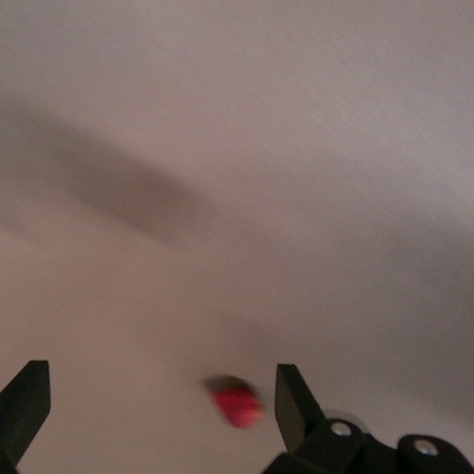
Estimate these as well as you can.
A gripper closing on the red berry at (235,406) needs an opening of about 2.9 cm.
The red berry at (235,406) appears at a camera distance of 30.1 cm.
